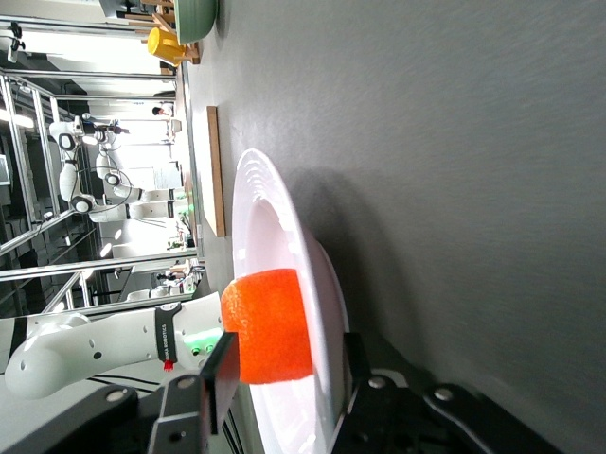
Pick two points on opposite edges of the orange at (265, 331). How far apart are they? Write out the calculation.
Actual size ≈ 5.7 cm
Edges: (256, 274), (274, 382)
Apparent size = √((274 - 256)² + (382 - 274)²) = 109 px
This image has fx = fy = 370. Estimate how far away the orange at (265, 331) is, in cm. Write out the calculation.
Depth = focal length · actual size / apparent size = 370 · 5.7 / 109 = 19.3 cm
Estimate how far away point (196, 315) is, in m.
0.778
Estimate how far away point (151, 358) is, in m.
0.761
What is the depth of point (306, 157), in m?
0.232
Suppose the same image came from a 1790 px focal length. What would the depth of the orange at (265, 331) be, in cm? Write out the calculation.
Depth = focal length · actual size / apparent size = 1790 · 5.7 / 109 = 93.6 cm
